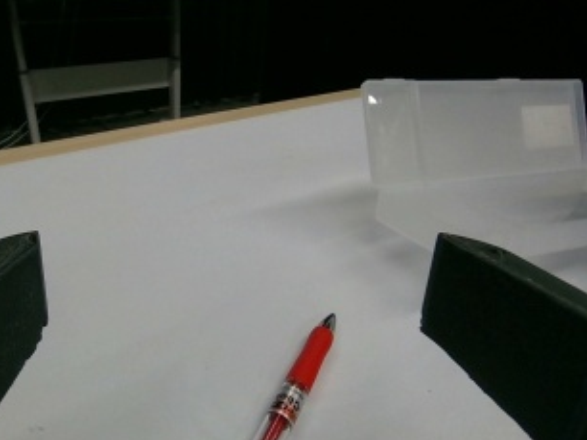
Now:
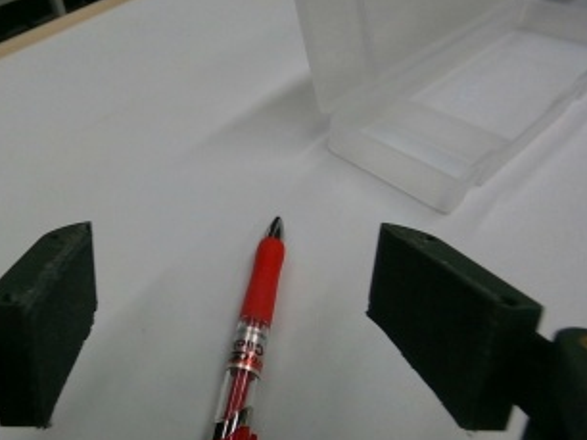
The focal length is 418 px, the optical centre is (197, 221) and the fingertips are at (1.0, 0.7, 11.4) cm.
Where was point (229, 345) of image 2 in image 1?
[273, 397]
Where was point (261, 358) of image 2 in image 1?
[297, 413]
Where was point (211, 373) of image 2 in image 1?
[253, 415]
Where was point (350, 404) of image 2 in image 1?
out of view
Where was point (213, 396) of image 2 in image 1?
[252, 430]
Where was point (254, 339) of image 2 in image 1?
[294, 396]
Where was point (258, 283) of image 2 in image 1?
[305, 356]
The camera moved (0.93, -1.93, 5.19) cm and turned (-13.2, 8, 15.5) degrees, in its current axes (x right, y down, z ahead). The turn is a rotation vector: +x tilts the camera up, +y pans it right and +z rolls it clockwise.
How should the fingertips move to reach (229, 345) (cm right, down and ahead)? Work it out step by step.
Same point in image 1: (273, 397)
Lens distortion: small
Without the rotation = (273, 397) rotated by (13.2, -8, -15.5) degrees = (240, 274)
Disparity in y = 274 - 345 = -71 px
Pixels from centre = 274 - 221 = 53 px
Depth = (focal length × move down - pixels from centre × move ahead) / disparity = (418 × (-1.93) - 53 × 5.19) / (-71) = (-806.74 - 275.07) / (-71) = -1081.81 / (-71) = 15.2 cm
Right of the camera = (x - centre x) × depth / focal length = (229 - 197) × 15.2 / 418 = 1.2 cm
Down from the camera = (y - centre y) × depth / focal length = (345 - 221) × 15.2 / 418 = 4.5 cm
Offset = (right, down, depth) - fingertips = (1.2, 4.5, 15.2) - (1.0, 0.7, 11.4) = (0.2, 3.8, 3.8) cm
Between the fingers? no
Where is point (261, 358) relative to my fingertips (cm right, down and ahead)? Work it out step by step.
Same point in image 1: (297, 413)
Lens distortion: small
Without the rotation = (297, 413) rotated by (13.2, -8, -15.5) degrees = (264, 281)
Disparity in y = 281 - 358 = -77 px
Pixels from centre = 281 - 221 = 60 px
Depth = (focal length × move down - pixels from centre × move ahead) / disparity = (418 × (-1.93) - 60 × 5.19) / (-77) = (-806.74 - 311.4) / (-77) = -1118.14 / (-77) = 14.5 cm
Right of the camera = (x - centre x) × depth / focal length = (261 - 197) × 14.5 / 418 = 2.2 cm
Down from the camera = (y - centre y) × depth / focal length = (358 - 221) × 14.5 / 418 = 4.8 cm
Offset = (right, down, depth) - fingertips = (2.2, 4.8, 14.5) - (1.0, 0.7, 11.4) = (1.2, 4.1, 3.1) cm
Between the fingers? no
